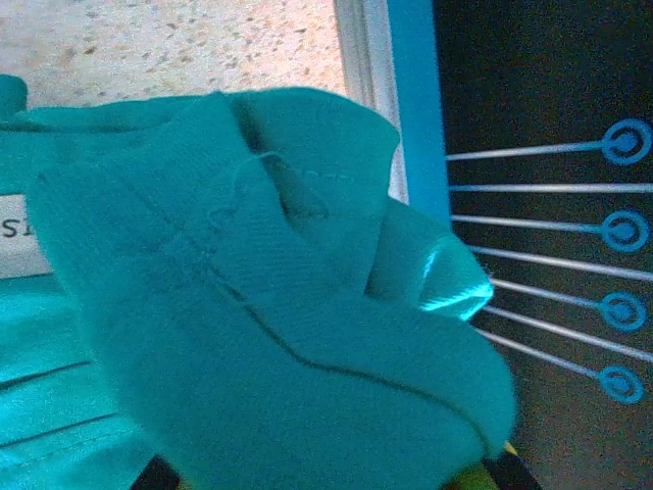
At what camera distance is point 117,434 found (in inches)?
6.14

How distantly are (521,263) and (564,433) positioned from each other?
9.4cm

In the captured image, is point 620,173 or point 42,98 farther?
point 620,173

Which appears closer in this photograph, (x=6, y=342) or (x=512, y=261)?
(x=6, y=342)

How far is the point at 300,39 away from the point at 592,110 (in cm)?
12.8

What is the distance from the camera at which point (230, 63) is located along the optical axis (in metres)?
0.17

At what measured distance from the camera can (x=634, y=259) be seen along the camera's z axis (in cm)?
16.4

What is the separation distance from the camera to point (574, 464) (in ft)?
0.69

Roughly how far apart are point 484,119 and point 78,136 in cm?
18.5

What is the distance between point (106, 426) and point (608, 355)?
0.716ft

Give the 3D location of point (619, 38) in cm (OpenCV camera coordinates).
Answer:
(11.1, -8.0, 15.0)

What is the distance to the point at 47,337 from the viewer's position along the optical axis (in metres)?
0.14

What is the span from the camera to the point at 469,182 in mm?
226

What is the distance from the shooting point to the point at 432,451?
0.06 m

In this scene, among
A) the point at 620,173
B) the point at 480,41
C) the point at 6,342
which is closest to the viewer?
the point at 6,342

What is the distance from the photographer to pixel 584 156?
17.1cm

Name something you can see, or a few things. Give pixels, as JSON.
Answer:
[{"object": "teal cloth", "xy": [255, 306]}]

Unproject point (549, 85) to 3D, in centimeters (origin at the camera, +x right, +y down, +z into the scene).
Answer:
(9.8, -7.3, 17.6)
